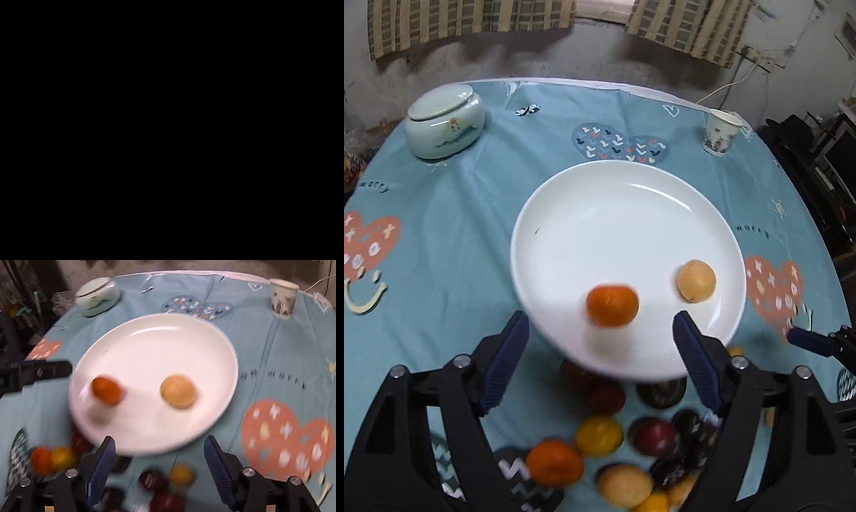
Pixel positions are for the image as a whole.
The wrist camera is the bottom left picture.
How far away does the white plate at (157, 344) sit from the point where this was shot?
29 cm
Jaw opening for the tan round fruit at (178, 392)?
5 cm
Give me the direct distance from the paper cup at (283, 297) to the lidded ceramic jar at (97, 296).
45 cm
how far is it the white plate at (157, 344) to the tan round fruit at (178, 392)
13 cm
